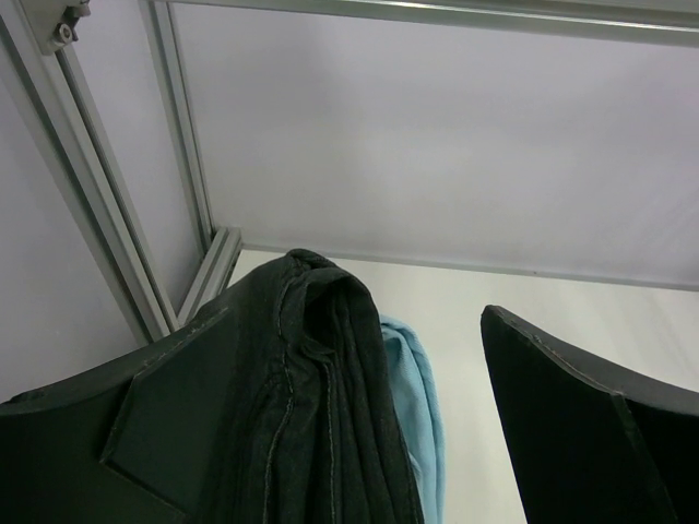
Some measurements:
The z-distance from the camera to the trousers @ x=328, y=415 is 25.7 centimeters.
To reach the trousers @ x=328, y=415, the hand has to go left.
